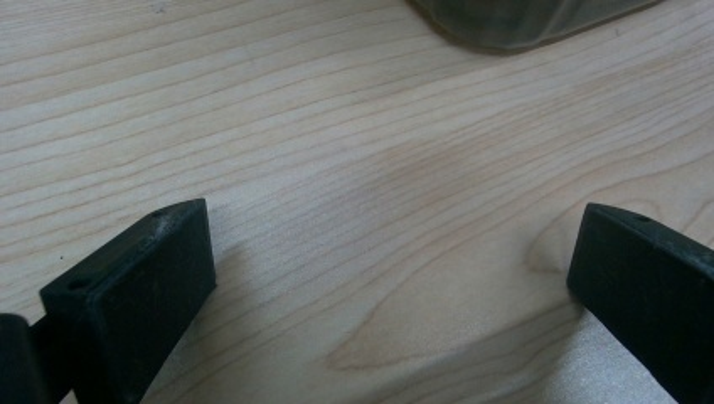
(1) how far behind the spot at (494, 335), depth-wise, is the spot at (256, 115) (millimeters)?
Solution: 28
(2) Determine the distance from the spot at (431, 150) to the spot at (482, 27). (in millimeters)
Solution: 53
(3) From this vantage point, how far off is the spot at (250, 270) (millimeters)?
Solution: 98
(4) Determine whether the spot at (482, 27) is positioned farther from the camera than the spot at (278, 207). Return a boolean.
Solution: true
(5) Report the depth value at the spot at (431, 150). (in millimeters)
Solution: 115
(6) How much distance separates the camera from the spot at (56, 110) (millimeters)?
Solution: 119
